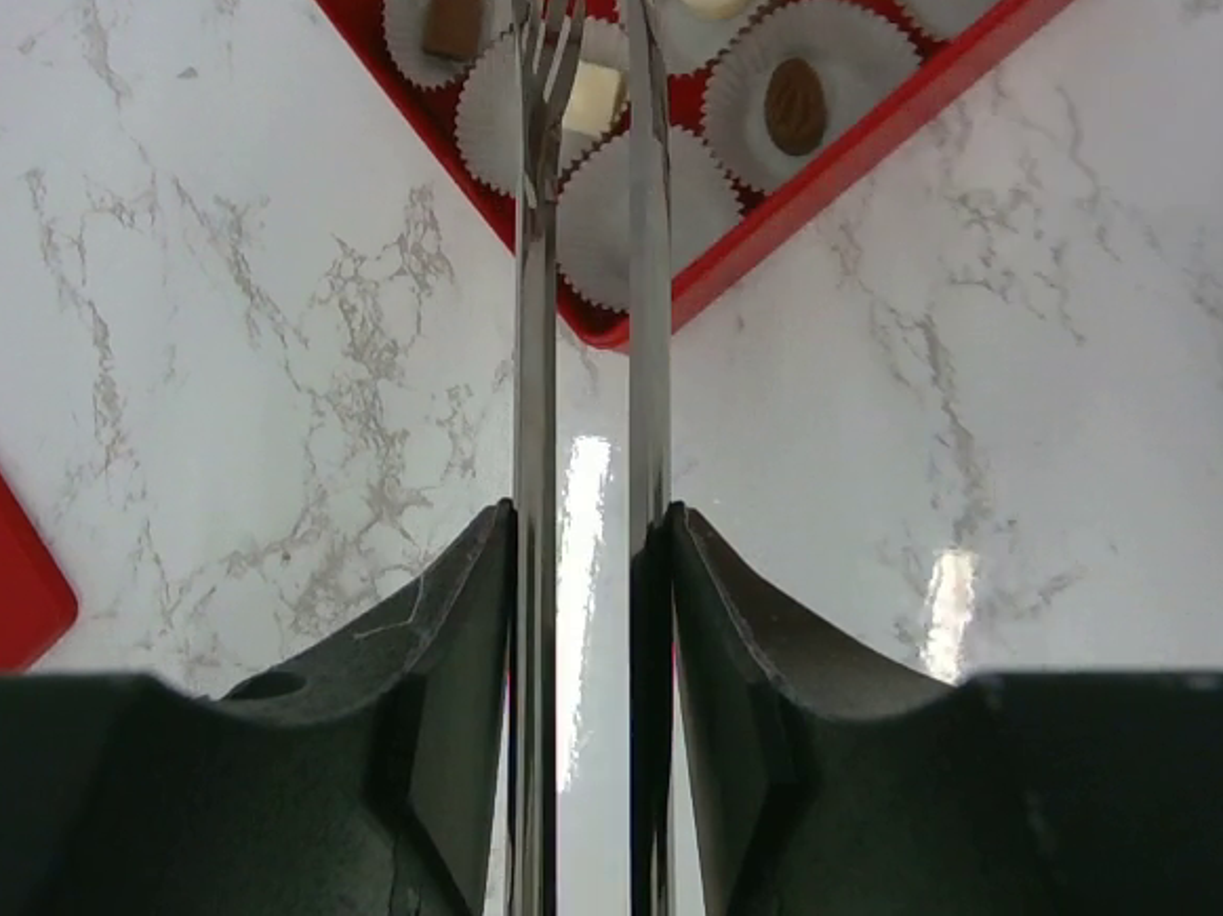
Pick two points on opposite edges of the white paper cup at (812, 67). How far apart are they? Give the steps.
Real span: about 7.6 cm
Edges: (713, 151), (876, 14)
Apparent span = sqrt((876 - 713)^2 + (151 - 14)^2) = 213 px
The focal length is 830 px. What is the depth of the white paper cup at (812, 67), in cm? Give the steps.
Depth = focal length * real span / apparent span = 830 * 7.6 / 213 = 29.6 cm
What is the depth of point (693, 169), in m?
0.321
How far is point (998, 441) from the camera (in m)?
0.315
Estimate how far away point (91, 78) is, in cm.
43.5
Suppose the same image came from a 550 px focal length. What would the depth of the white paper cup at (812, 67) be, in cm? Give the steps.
Depth = focal length * real span / apparent span = 550 * 7.6 / 213 = 19.6 cm
